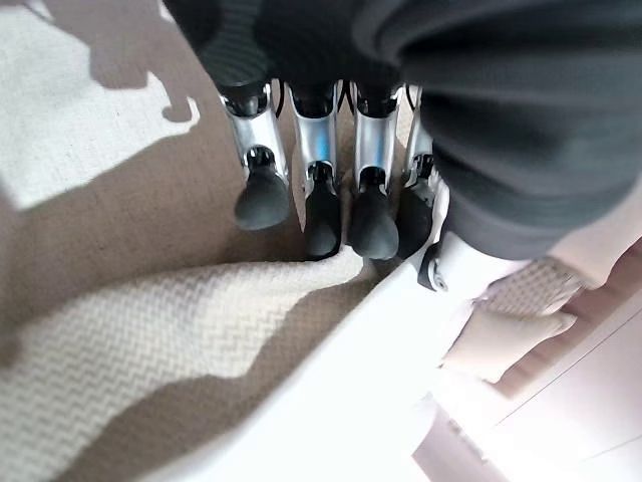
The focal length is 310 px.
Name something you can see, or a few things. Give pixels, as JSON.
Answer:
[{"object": "cream woven cover", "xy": [119, 332]}]

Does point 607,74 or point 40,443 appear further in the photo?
point 40,443

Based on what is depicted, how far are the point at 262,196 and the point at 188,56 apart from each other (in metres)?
0.163

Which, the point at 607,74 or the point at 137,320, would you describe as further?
the point at 137,320

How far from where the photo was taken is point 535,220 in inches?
2.79

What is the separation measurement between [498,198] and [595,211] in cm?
2.0

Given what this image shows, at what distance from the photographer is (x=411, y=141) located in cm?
12.9

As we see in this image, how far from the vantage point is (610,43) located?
4.3 cm

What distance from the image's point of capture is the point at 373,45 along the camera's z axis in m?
0.062

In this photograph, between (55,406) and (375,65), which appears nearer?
(375,65)

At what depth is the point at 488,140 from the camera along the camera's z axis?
0.060 metres

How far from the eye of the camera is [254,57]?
0.077m

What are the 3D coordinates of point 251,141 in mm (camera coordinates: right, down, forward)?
(-28, -43, 115)

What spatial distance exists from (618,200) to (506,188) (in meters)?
0.023

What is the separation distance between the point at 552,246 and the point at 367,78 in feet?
0.209

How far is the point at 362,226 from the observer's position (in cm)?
11.9

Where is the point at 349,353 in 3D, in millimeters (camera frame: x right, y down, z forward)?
(8, 37, 123)

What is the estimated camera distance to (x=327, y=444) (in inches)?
5.46
